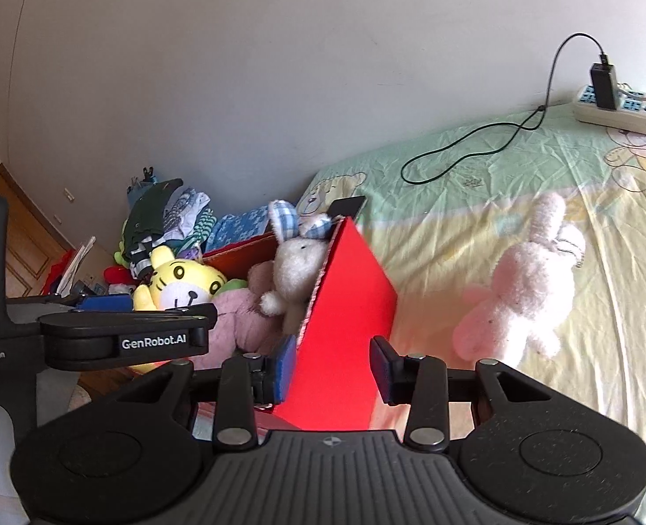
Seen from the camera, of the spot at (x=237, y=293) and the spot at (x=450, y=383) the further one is the spot at (x=237, y=293).
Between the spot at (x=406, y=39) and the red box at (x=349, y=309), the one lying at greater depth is the spot at (x=406, y=39).
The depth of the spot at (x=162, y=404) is 2.5 inches.
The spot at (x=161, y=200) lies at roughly 31.3 inches from the camera.
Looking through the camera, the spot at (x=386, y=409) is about 11.4 inches away.
